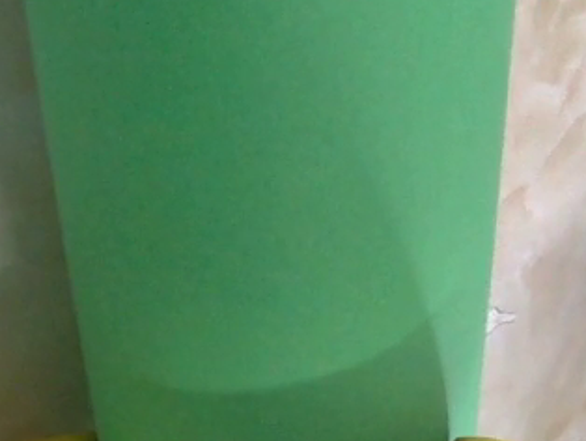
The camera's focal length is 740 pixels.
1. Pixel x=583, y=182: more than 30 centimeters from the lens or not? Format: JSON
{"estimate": false}
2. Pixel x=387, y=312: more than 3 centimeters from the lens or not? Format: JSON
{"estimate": true}
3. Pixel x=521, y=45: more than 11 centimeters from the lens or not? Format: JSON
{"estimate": true}
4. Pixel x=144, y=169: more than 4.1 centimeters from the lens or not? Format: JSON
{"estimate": true}
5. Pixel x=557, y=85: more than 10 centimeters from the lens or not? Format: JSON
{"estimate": true}
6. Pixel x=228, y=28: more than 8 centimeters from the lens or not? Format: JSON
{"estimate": false}
